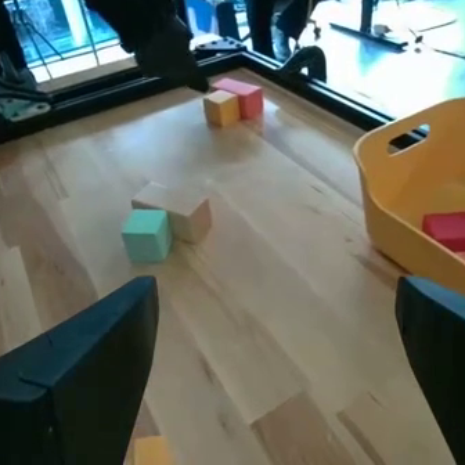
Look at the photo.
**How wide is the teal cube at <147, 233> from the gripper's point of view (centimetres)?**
around 3.7 centimetres

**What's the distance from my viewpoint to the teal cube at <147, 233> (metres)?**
around 0.342 metres

